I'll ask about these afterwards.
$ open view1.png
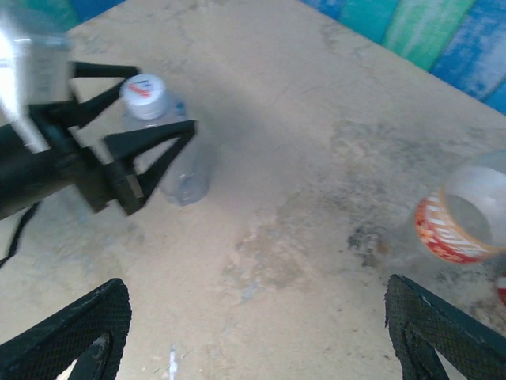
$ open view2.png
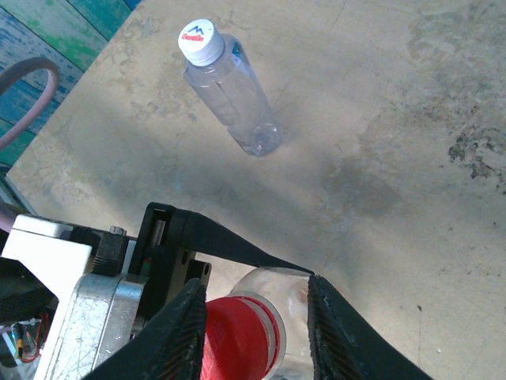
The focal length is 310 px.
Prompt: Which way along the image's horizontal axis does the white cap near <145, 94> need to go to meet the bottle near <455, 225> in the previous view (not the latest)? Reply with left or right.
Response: right

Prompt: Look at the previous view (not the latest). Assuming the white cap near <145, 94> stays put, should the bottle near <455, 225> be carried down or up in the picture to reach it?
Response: up

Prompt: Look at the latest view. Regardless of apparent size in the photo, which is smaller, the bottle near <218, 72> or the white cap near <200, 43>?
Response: white cap

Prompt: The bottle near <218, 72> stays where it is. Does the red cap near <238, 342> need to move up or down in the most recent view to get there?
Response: up

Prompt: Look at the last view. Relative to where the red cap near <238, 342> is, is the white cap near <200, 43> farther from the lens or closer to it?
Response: farther

